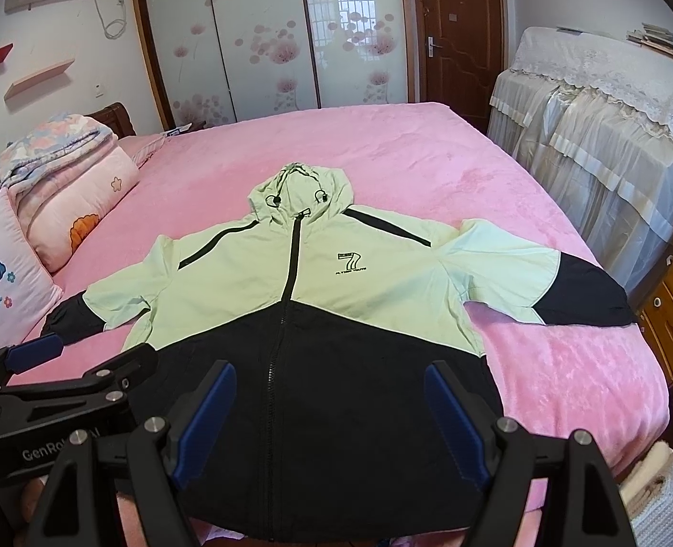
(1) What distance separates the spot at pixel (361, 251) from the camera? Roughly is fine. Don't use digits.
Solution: Five hundred twenty-five millimetres.
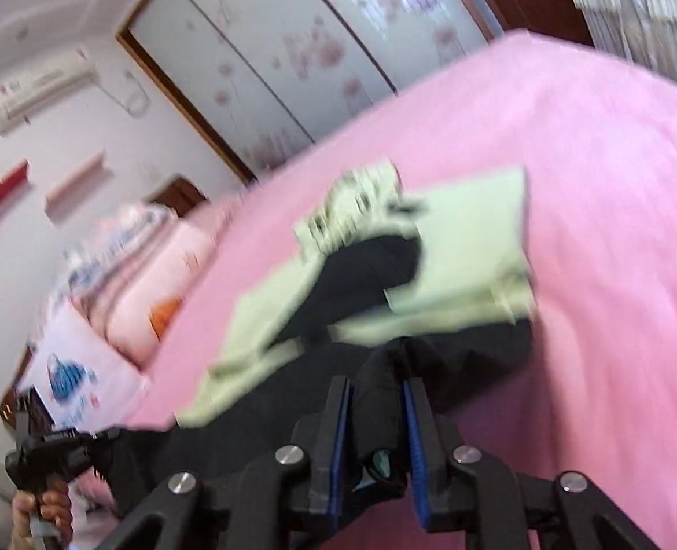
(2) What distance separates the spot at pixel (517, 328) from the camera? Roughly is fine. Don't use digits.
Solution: Two hundred forty-three millimetres.
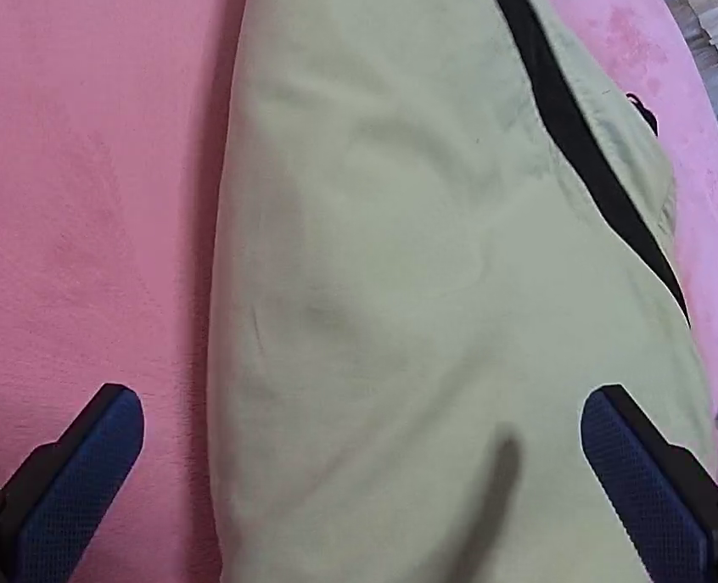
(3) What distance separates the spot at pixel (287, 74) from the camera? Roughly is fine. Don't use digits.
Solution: One hundred thirty-four millimetres.
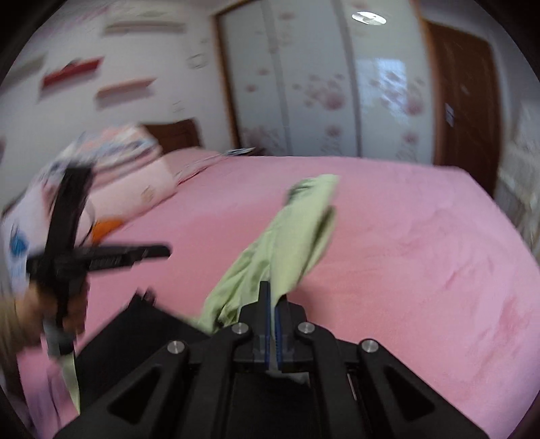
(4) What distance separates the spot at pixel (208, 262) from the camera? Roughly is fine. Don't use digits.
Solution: Four hundred sixty-two millimetres.
